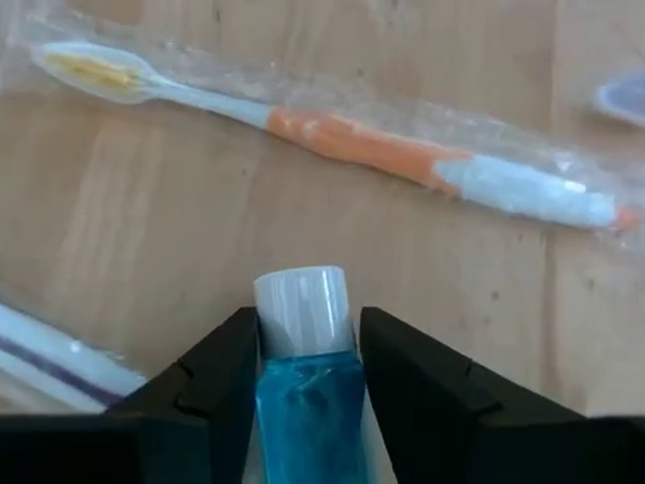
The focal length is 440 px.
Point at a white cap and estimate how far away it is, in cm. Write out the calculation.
Location: (300, 295)
Endpoints: (260, 317), (348, 306)
Apparent size = √((348 - 260)² + (317 - 306)²) = 89 px
Real size ≈ 2.0 cm
Depth = focal length · real size / apparent size = 440 · 2.0 / 89 = 9.9 cm
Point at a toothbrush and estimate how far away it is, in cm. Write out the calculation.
Location: (483, 179)
Endpoints: (31, 51), (637, 223)
Apparent size = √((637 - 31)² + (223 - 51)²) = 630 px
Real size ≈ 18.5 cm
Depth = focal length · real size / apparent size = 440 · 18.5 / 630 = 12.9 cm
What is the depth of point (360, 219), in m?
0.124
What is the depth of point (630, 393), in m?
0.121
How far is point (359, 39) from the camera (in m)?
0.139
